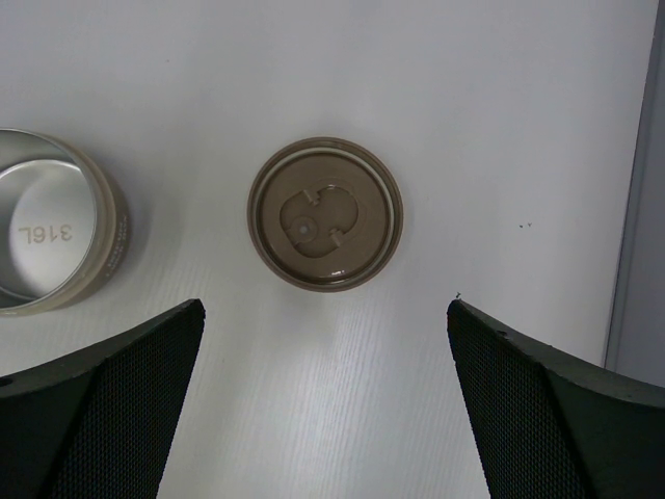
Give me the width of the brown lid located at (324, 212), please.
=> 4.5 inches
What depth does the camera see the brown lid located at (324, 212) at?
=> 12.2 inches
